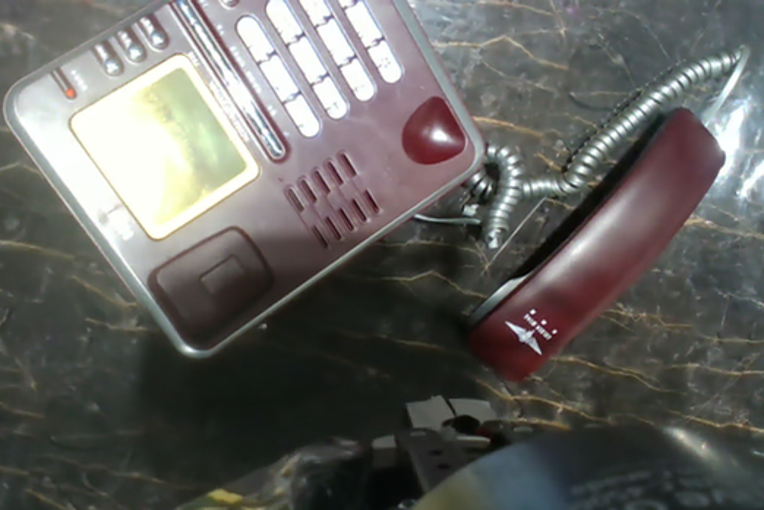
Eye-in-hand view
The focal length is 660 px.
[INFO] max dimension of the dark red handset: 0.19 m
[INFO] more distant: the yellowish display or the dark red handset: the dark red handset
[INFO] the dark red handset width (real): 0.05 m
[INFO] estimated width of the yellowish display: 0.07 m
